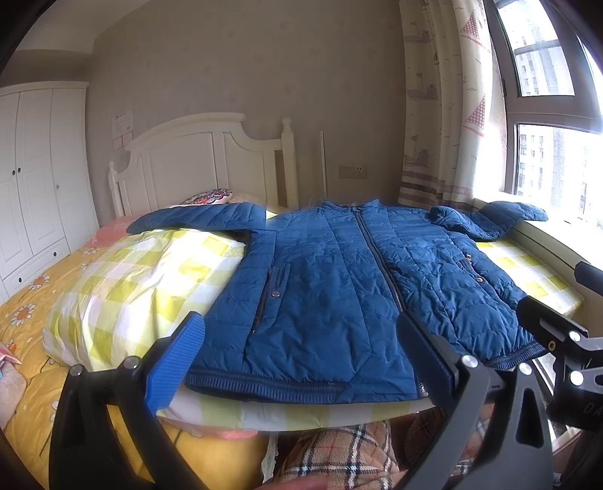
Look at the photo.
1. camera to pixel <135, 192> distance pls
[m]
1.447
2. I'd like the distance from the camera to pixel <458, 251>. [m]
0.401
3. Which lies at the greater depth: pixel <237, 168> or pixel <447, 160>?
pixel <237, 168>
